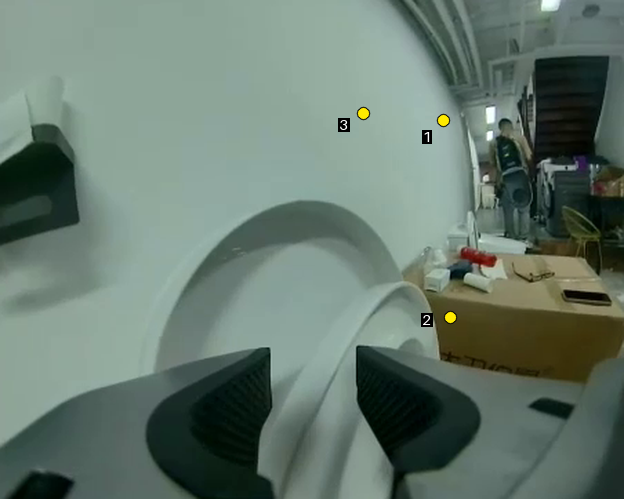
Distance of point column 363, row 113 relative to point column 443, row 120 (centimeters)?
143 centimetres.
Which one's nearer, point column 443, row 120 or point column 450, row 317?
Point column 450, row 317.
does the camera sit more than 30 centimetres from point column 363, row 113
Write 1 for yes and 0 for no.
1
